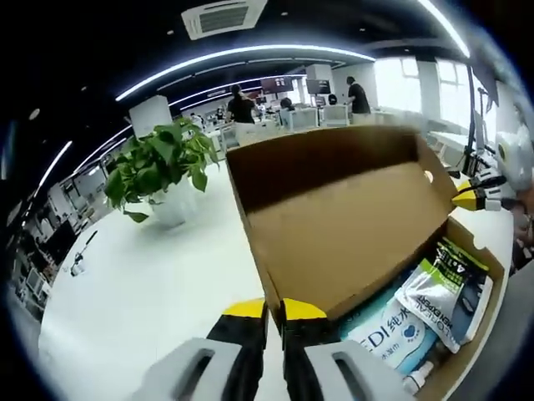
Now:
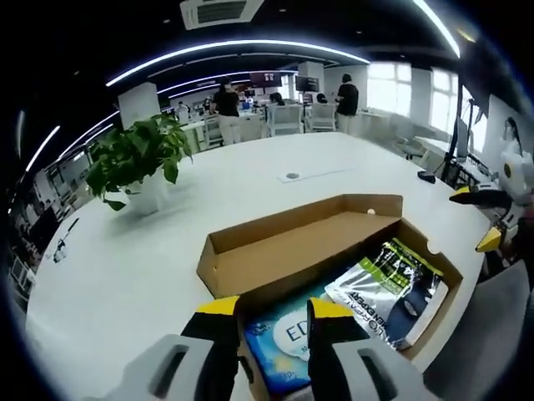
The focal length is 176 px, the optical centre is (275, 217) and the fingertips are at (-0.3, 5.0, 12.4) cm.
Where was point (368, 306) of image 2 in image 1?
[435, 308]
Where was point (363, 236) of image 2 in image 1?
[423, 238]
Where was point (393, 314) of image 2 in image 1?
[455, 313]
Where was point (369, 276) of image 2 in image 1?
[429, 277]
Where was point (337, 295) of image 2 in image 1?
[405, 300]
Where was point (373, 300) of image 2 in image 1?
[437, 301]
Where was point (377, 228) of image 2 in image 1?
[433, 229]
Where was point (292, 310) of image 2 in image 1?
[365, 319]
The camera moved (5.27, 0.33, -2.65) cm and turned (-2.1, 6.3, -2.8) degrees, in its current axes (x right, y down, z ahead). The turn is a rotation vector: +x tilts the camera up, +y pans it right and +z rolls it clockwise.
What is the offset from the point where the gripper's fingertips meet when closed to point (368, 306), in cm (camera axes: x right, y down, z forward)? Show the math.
In image 1: (435, 308)
Lens distortion: too large to triangulate
Depth ~ 16.2 cm
Right of the camera ~ 10.7 cm
Down from the camera ~ 10.2 cm
Offset = (right, down, depth) - fingertips = (10.7, 10.2, 16.2) - (-0.3, 5.0, 12.4) = (11.0, 5.2, 3.8) cm
Between the fingers? no
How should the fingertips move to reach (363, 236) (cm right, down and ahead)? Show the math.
In image 1: (423, 238)
Lens distortion: too large to triangulate
Depth ~ 22.0 cm
Right of the camera ~ 12.1 cm
Down from the camera ~ 2.5 cm
Offset = (right, down, depth) - fingertips = (12.1, 2.5, 22.0) - (-0.3, 5.0, 12.4) = (12.4, -2.5, 9.6) cm
Between the fingers? no
